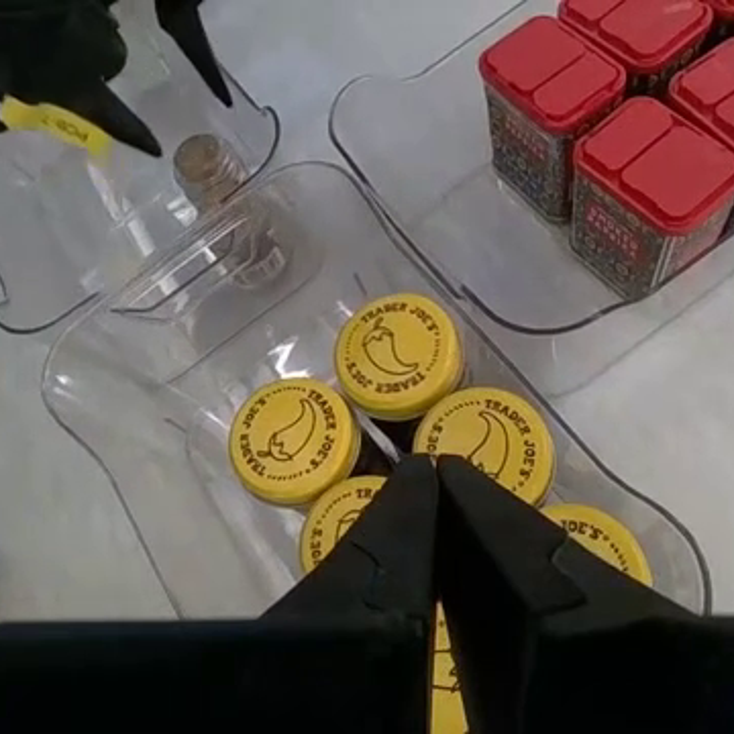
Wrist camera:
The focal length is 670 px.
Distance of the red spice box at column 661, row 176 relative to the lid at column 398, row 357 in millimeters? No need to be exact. 142
